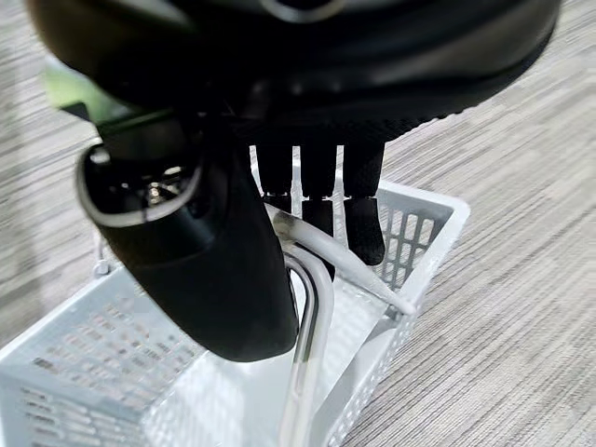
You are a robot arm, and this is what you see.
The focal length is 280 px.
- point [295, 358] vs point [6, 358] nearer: Point [295, 358].
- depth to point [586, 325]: 56 centimeters.
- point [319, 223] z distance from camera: 14 centimeters.
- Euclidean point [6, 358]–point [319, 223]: 29 centimeters.
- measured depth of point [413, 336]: 57 centimeters.
